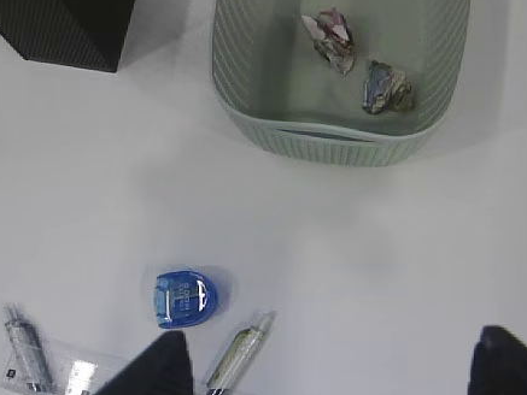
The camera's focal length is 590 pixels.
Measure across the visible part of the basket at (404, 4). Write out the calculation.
Real size ≈ 15.7 cm
Edges: (212, 60), (461, 60)
Size in the image = 461 − 212 = 249 px
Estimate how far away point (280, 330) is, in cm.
40.5
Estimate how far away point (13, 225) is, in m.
0.421
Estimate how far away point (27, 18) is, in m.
0.390
